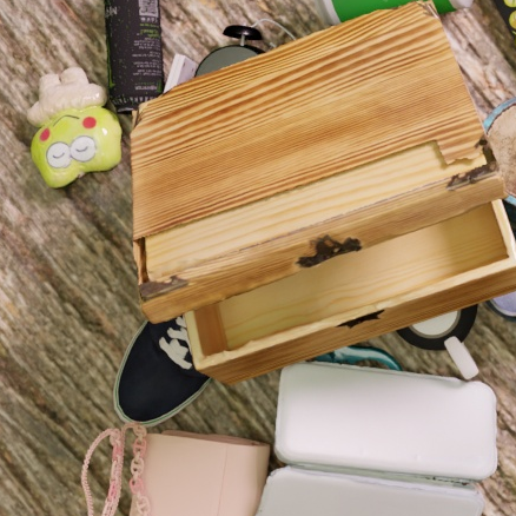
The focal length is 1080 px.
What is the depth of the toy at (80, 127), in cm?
104.2
